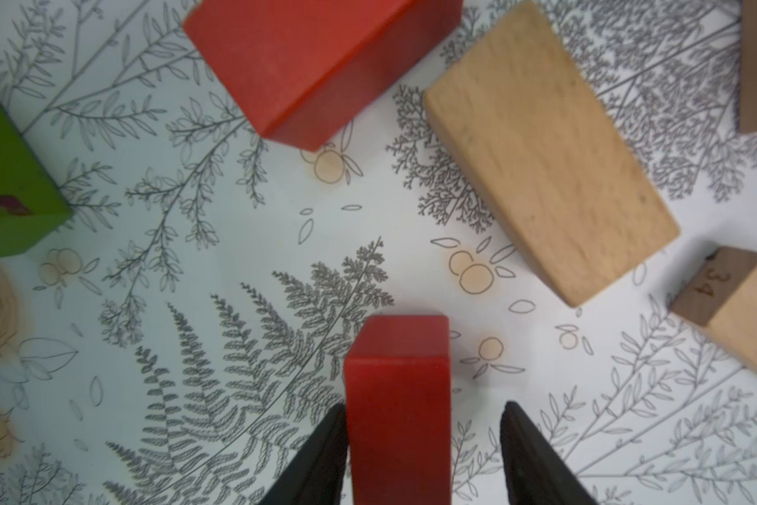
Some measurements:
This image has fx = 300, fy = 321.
1. distance camera the red block @ [399, 354]
Roughly is fine. Say it as you would aloud.
Eight centimetres.
2. lateral/vertical alignment correction for the red block @ [399, 354]
Roughly is fine. Say it as you would aloud.
One centimetre to the left, three centimetres up.
